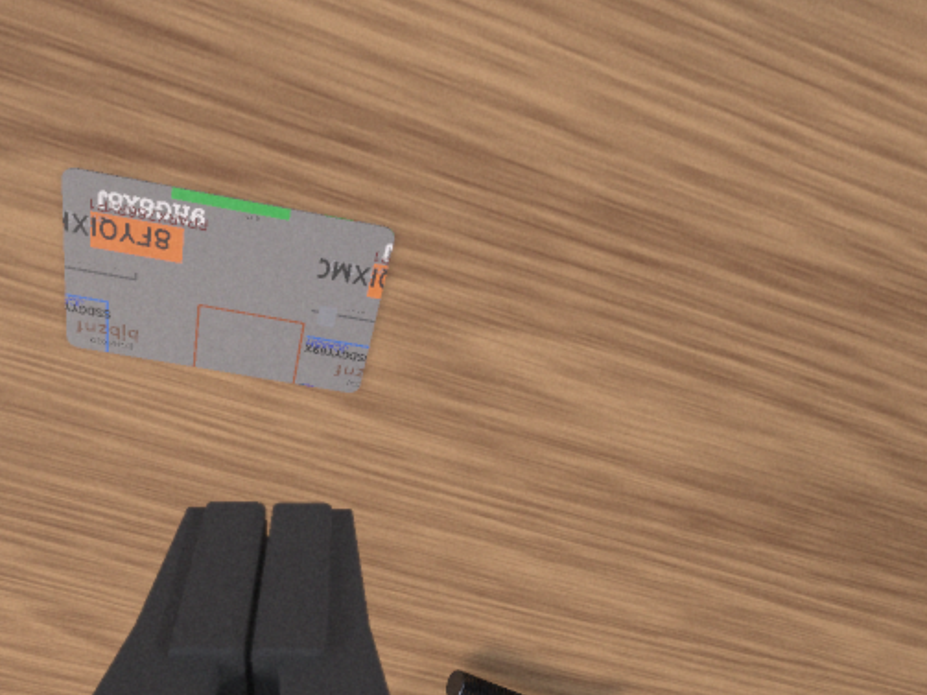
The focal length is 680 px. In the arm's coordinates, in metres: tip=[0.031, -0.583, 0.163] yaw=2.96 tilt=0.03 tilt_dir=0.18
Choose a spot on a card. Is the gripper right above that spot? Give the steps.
Card: pixel (220, 281)
Going straight down, the gripper lands at: (321, 264)
Gap right in the image: about -0.029 m
Gap up in the image: about -0.005 m
Image right, in the arm's axes = (cos(yaw), sin(yaw)) = (cos(2.96), sin(2.96)) = (-0.984, 0.181)
Image up, in the arm's axes = (-sin(yaw), cos(yaw)) = (-0.181, -0.984)
Move = gap right * image right + gap up * image up = -0.029 * (-0.984, 0.181) + (-0.005) * (-0.181, -0.984) = (0.029, 0.000) m
Goal = tip + move = (0.031, -0.583) + (0.029, 0.000) = (0.060, -0.583) m
Length of the move = sqrt(0.029^2 + 0.000^2) = 0.029 m
Lined up (within 0.02 m)? 0.029 >= 0.02, so no
